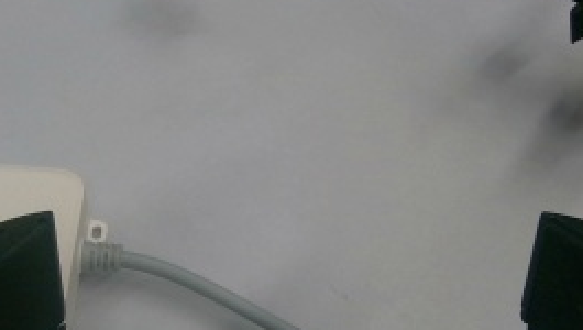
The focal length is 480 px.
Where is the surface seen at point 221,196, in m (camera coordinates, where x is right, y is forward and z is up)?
(-0.037, 0.249, -0.017)

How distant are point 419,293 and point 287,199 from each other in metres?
0.083

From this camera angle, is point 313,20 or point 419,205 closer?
point 419,205

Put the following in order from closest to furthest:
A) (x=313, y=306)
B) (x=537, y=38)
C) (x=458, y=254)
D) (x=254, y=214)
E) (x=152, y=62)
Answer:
1. (x=313, y=306)
2. (x=254, y=214)
3. (x=458, y=254)
4. (x=152, y=62)
5. (x=537, y=38)

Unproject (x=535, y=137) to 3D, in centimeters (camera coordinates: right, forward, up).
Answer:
(17.6, 36.3, 1.9)

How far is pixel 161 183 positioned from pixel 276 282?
0.078 meters

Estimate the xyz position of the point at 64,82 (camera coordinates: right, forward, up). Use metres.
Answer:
(-0.133, 0.272, 0.048)

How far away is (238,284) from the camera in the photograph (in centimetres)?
21.9

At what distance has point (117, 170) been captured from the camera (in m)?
0.242

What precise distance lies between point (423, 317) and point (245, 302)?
0.303 ft

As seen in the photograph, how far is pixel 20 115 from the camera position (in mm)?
248

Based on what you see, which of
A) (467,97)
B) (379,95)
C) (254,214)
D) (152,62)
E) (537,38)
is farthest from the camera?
(537,38)

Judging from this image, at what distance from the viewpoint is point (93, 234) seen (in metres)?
0.214

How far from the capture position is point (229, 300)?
0.653ft

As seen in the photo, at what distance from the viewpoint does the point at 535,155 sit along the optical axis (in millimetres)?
349

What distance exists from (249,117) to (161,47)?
0.265 ft

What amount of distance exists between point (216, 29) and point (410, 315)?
231 millimetres

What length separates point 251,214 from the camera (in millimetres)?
248

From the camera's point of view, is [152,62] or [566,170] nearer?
[152,62]

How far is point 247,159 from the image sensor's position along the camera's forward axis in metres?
0.271

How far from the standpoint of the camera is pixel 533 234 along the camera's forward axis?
296 mm

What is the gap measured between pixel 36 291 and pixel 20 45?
0.260m

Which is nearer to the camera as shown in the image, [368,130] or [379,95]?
[368,130]
